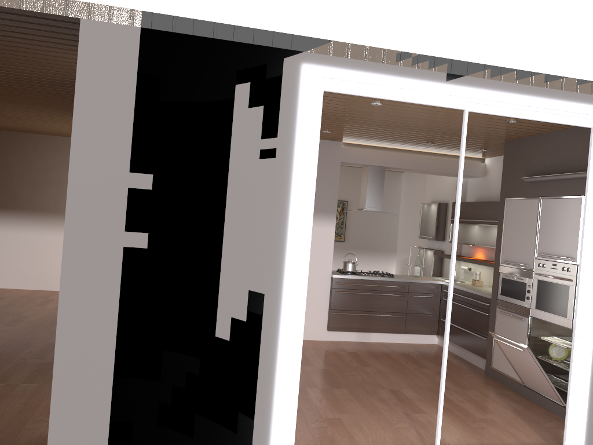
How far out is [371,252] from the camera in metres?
10.2

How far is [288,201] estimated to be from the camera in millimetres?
3304

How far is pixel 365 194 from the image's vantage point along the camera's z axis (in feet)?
23.4

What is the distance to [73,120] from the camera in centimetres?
303

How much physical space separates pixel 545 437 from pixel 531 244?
1.94 metres

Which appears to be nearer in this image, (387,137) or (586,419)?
(586,419)

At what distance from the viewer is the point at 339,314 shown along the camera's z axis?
22.7ft

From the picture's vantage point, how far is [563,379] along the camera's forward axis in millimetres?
5180

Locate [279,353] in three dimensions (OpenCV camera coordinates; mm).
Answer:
(-107, 844, 3321)

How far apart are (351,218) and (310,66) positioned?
6.89m

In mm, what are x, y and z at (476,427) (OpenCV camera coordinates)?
(1518, 1723, 4323)

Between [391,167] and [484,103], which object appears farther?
[391,167]

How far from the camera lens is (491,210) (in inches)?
259

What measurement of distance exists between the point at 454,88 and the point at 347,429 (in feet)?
8.84

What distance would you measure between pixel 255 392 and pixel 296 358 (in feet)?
1.12

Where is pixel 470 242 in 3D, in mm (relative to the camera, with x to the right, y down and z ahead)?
(2382, 273, 7028)

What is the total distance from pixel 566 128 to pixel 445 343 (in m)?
2.69

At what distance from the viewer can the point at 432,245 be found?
8.46 m

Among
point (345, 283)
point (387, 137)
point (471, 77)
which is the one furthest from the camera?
point (345, 283)

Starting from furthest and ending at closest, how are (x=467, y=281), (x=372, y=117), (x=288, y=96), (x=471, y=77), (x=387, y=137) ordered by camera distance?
(x=467, y=281), (x=387, y=137), (x=372, y=117), (x=471, y=77), (x=288, y=96)

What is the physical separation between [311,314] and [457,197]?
3.73 metres

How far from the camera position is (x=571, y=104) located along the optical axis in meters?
3.70

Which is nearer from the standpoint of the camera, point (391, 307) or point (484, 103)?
point (484, 103)
